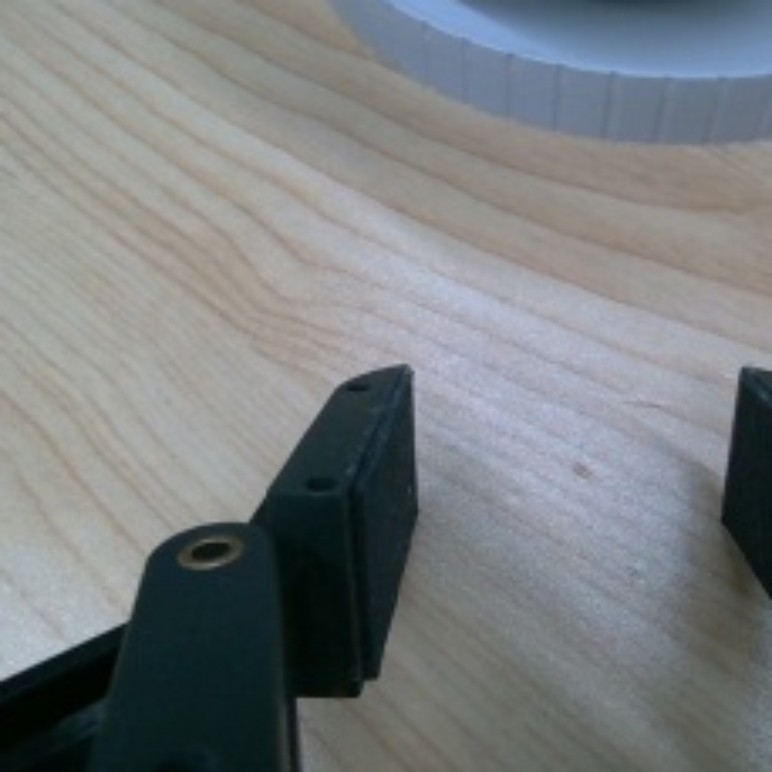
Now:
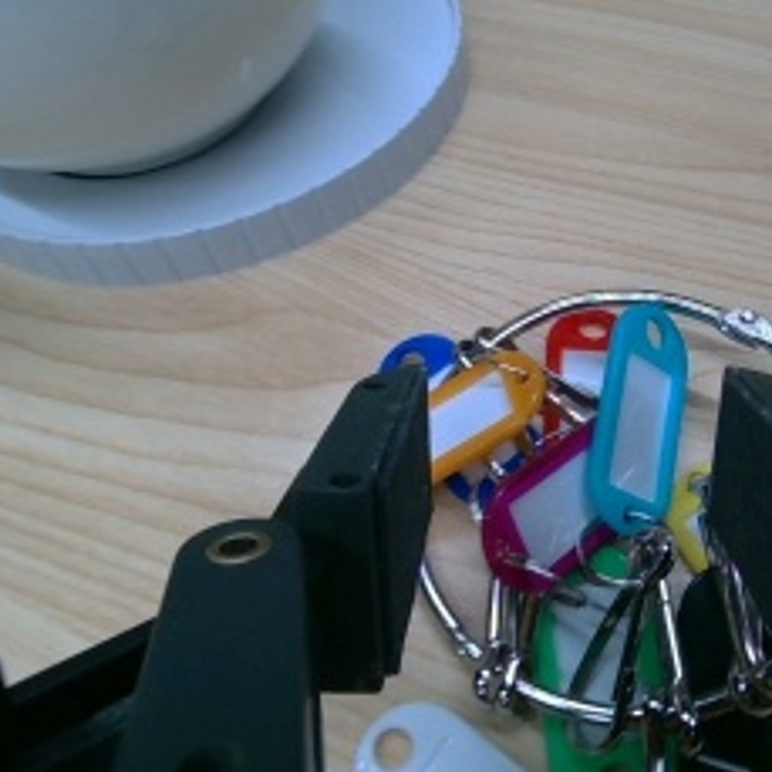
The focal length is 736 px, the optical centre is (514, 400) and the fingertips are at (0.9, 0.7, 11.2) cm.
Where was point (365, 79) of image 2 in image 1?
out of view
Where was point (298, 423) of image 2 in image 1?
out of view
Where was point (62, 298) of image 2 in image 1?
[496, 135]
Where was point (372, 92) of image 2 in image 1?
out of view
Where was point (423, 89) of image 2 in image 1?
out of view
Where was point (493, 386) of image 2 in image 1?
out of view
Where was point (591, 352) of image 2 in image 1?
out of view
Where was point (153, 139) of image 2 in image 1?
out of view
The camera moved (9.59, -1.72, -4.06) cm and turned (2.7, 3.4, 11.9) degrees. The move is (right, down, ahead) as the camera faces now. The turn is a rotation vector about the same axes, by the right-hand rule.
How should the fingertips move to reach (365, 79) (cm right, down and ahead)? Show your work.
In image 1: out of view, so can't triangulate
Estimated depth ≈ 21.2 cm
Right of the camera = (x - centre x) · depth / focal length = (365 - 514) · 21.2 / 736 = -4.3 cm
Down from the camera = (y - centre y) · depth / focal length = (79 - 400) · 21.2 / 736 = -9.2 cm
From the fingertips = (right, down, depth) - fingertips = (-4.3, -9.2, 21.2) - (0.9, 0.7, 11.2) = (-5.2, -9.9, 10.0) cm
Between the fingers? no
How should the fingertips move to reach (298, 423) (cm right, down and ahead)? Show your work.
In image 1: out of view, so can't triangulate
Estimated depth ≈ 16.7 cm
Right of the camera = (x - centre x) · depth / focal length = (298 - 514) · 16.7 / 736 = -4.9 cm
Down from the camera = (y - centre y) · depth / focal length = (423 - 400) · 16.7 / 736 = 0.5 cm
From the fingertips = (right, down, depth) - fingertips = (-4.9, 0.5, 16.7) - (0.9, 0.7, 11.2) = (-5.8, -0.2, 5.5) cm
Between the fingers? no
